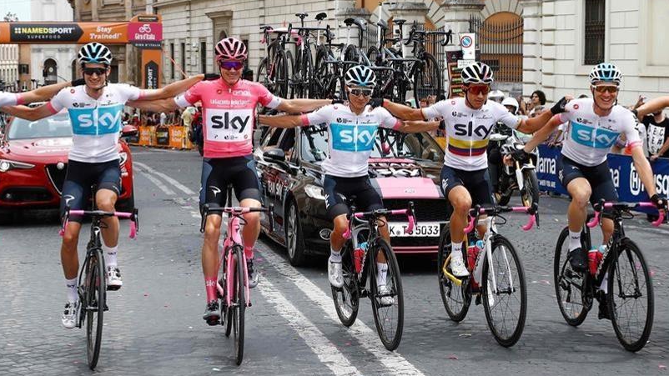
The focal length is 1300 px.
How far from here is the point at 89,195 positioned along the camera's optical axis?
353 inches

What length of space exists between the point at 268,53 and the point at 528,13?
9640 millimetres

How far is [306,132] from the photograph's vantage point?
44.6 ft

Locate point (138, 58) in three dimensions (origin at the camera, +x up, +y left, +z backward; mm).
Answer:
(7074, 10703, -71140)

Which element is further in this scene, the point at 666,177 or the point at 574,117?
the point at 666,177

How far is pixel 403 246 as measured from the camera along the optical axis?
39.9ft

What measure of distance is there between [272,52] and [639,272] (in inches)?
647

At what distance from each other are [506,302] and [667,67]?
18.9 metres

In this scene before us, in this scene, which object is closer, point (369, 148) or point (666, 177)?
point (369, 148)

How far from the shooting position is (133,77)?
2877 inches

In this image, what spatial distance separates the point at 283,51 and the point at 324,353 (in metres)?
16.0

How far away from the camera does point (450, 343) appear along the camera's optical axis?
889 centimetres

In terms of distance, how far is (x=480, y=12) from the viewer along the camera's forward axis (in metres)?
34.3

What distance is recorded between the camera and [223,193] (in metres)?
9.07

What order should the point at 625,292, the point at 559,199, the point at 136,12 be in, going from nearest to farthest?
the point at 625,292 < the point at 559,199 < the point at 136,12

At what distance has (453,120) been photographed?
31.4ft

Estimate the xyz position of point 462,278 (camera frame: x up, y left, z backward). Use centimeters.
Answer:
(-65, -91, -934)

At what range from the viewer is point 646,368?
809cm

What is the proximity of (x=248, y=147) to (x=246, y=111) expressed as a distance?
0.26m

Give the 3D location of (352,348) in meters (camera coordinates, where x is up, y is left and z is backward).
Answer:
(-1.06, -0.12, -8.66)

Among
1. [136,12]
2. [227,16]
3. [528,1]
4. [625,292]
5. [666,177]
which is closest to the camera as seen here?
[625,292]

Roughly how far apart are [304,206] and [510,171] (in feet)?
24.3

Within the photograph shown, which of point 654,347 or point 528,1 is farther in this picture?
point 528,1
